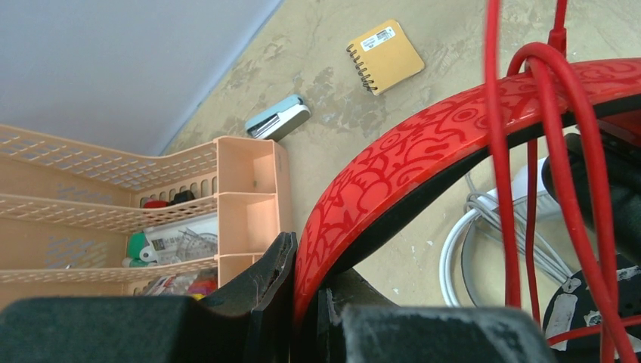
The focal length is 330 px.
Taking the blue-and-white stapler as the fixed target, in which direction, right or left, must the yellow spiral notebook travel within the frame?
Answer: Left
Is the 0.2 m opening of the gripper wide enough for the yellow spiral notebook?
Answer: Yes
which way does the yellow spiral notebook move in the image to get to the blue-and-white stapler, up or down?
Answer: Down
